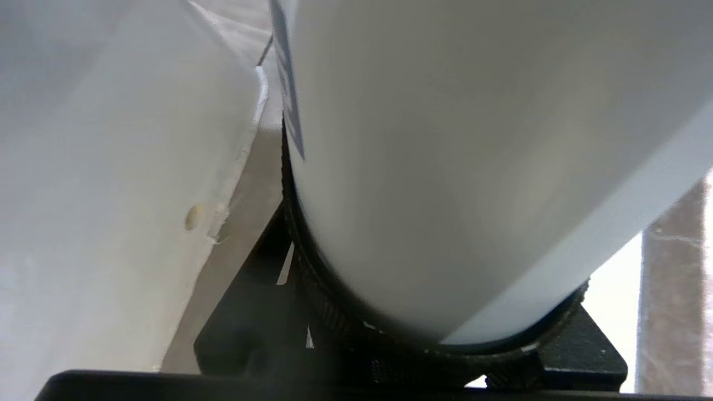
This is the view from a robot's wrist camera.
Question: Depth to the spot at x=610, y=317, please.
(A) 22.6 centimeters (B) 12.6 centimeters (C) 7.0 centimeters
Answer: (A) 22.6 centimeters

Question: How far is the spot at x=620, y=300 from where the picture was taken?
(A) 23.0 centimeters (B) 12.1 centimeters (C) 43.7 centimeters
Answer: (A) 23.0 centimeters

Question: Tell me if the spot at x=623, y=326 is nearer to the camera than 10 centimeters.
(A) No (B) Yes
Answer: (A) No

